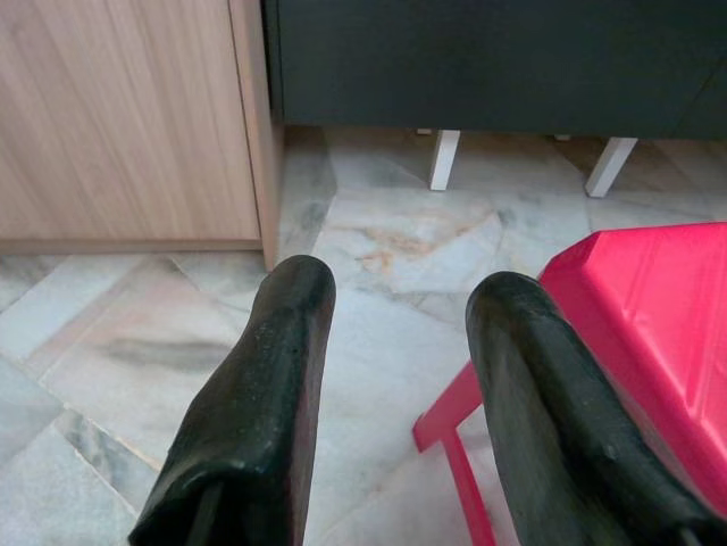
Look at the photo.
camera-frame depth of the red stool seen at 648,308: 31 cm
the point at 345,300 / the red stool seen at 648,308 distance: 60 cm
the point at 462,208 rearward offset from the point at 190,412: 100 cm
